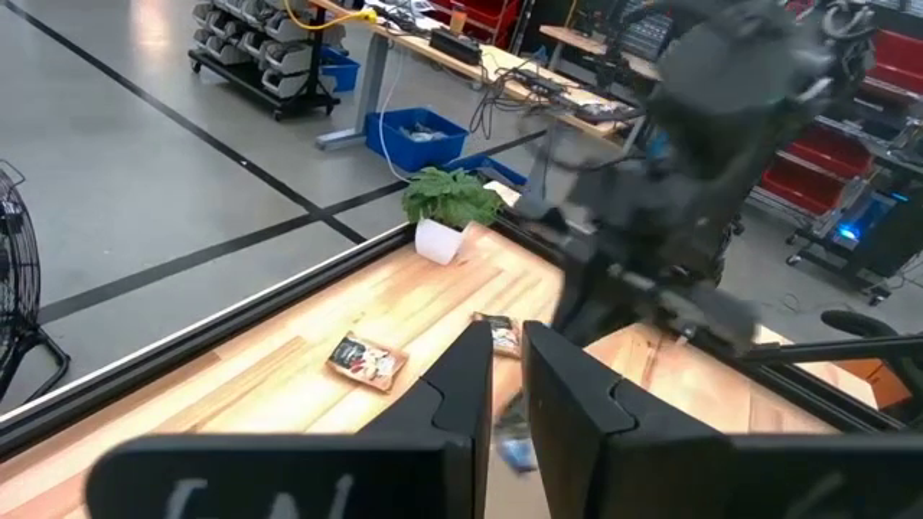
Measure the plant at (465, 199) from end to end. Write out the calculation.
True span ≈ 13.4 cm
Endpoints: (405, 191), (501, 205)
Span in pixels = √((501 − 405)² + (205 − 191)²) = 97 px
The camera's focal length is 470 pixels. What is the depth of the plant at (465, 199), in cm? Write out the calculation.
Depth = focal length × true span ÷ span in pixels = 470 × 13.4 ÷ 97 = 64.9 cm
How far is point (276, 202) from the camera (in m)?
2.249
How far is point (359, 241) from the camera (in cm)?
219.2
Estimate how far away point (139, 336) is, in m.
1.453
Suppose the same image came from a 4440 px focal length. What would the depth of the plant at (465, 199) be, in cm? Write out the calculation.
Depth = focal length × true span ÷ span in pixels = 4440 × 13.4 ÷ 97 = 613.4 cm
